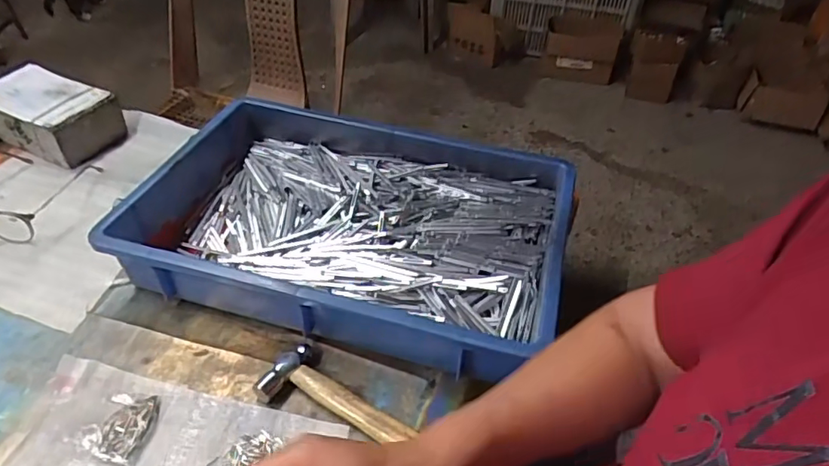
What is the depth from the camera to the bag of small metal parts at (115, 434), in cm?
45.6
